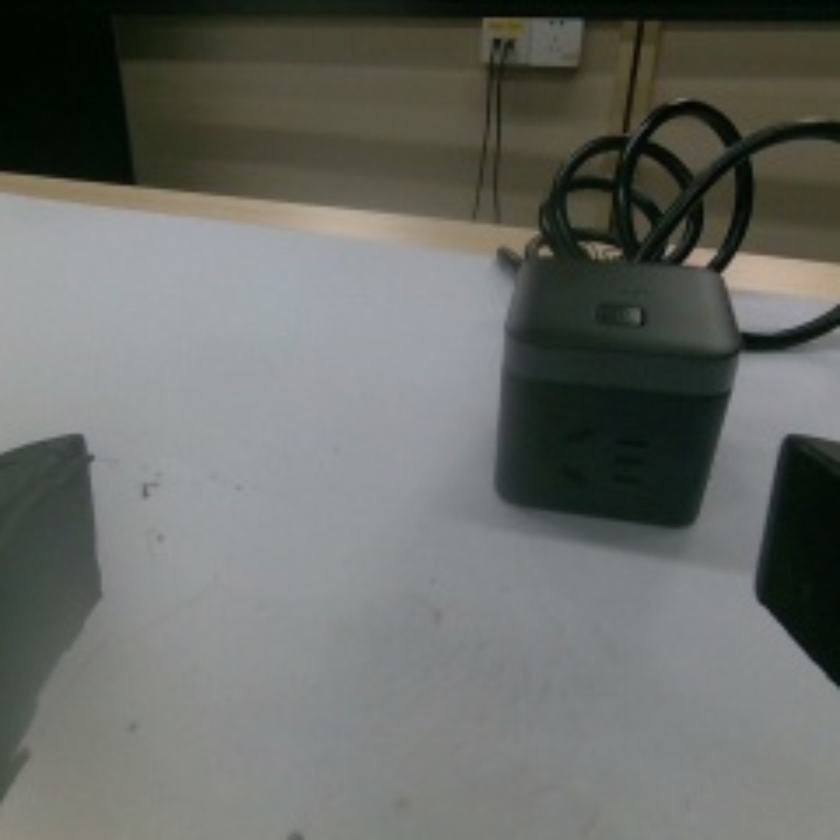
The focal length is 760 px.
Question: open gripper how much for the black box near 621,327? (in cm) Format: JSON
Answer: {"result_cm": 5.5}

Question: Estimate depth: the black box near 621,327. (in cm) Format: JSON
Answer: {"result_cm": 19.7}

